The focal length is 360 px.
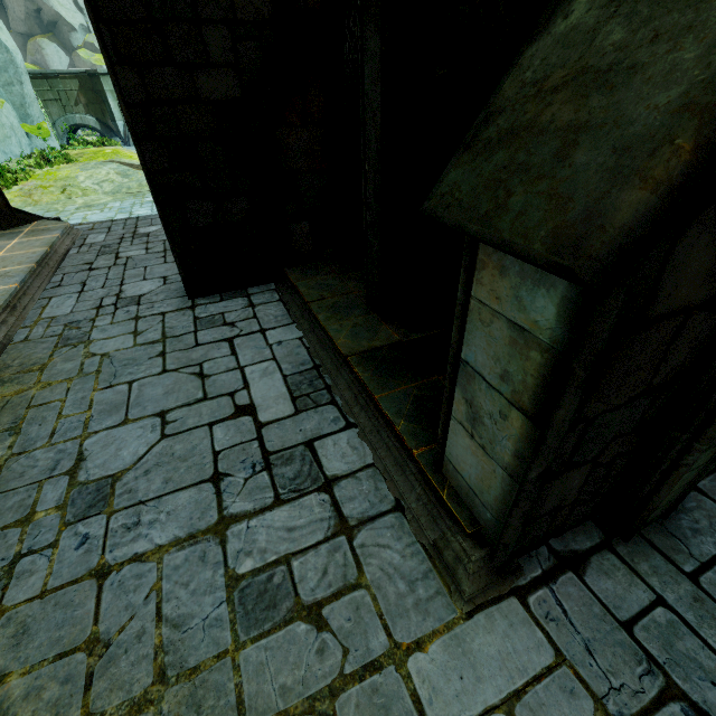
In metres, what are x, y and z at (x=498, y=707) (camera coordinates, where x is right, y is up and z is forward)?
(0.82, -2.04, 2.08)

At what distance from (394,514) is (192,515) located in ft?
5.75

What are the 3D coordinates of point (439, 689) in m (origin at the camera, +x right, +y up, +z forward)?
(0.49, -2.00, 2.15)

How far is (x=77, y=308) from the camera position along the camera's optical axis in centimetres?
641

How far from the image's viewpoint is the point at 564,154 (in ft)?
4.07

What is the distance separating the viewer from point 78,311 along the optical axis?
248 inches

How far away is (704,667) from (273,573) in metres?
2.82

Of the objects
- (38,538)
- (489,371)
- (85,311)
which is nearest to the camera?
(489,371)

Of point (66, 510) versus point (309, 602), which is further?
point (66, 510)

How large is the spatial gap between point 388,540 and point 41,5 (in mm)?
69890

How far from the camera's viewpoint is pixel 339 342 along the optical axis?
4.61 m

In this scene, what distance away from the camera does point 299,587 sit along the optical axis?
2627 mm

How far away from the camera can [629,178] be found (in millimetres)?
1055

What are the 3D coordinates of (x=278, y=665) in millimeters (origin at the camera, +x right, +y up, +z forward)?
(-510, -1957, 2281)

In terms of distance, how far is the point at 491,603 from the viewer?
2502mm

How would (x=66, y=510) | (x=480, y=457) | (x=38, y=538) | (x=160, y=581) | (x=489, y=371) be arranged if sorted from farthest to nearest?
(x=66, y=510)
(x=38, y=538)
(x=160, y=581)
(x=480, y=457)
(x=489, y=371)

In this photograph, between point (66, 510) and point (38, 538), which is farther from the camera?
point (66, 510)

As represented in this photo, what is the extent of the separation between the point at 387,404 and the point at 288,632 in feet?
6.70

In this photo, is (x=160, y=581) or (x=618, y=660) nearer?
(x=618, y=660)

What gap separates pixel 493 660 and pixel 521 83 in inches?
124

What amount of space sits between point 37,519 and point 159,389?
1721 millimetres

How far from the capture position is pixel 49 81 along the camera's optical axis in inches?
966

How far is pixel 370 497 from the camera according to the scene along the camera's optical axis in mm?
3193
